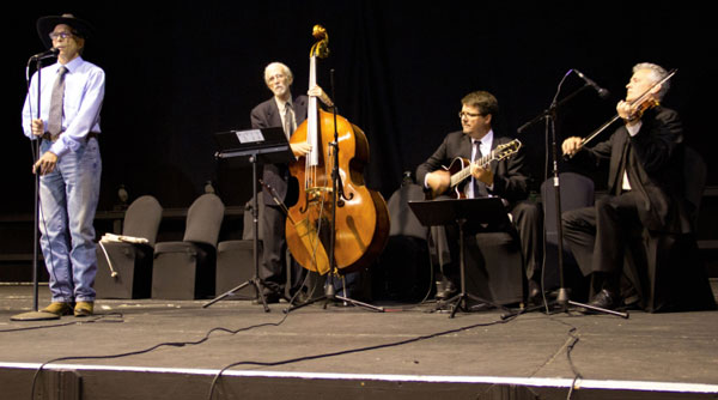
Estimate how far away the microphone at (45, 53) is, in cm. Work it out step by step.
Opposite edges: (28, 61), (58, 49)
Actual size parallel to the image plane ≈ 15.8 cm
Size in the image = √((58 - 28)² + (61 - 49)²) = 32 px
Focal length ≈ 700 px
Depth = focal length × actual size / size in the image = 700 × 15.8 / 32 = 345.6 cm
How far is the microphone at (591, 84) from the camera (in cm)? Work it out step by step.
Opposite edges: (572, 70), (608, 95)
Actual size parallel to the image plane ≈ 19.3 cm
Size in the image = √((608 - 572)² + (95 - 70)²) = 44 px
Depth = focal length × actual size / size in the image = 700 × 19.3 / 44 = 307.0 cm
